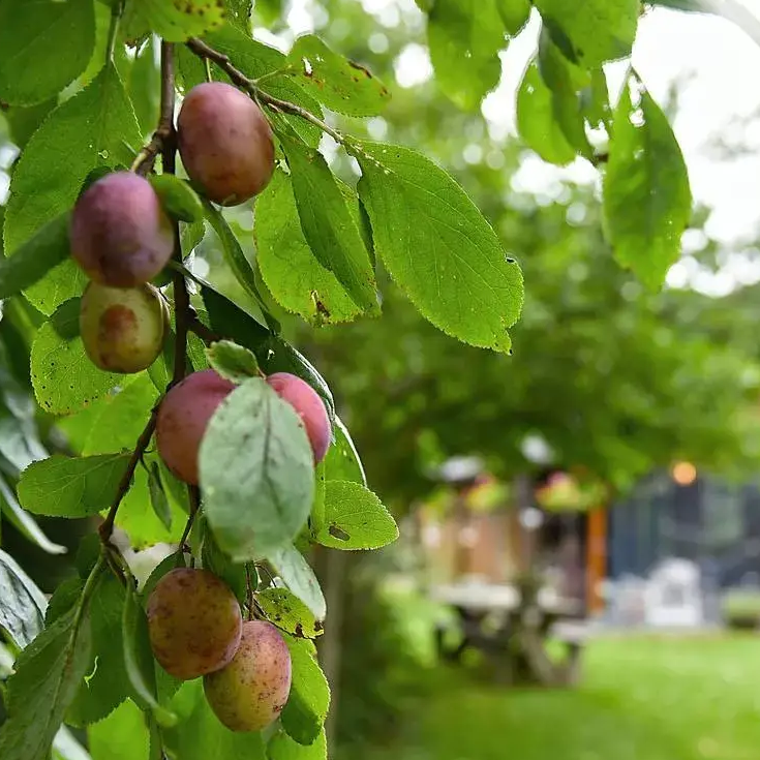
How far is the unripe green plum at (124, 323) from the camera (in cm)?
44.8
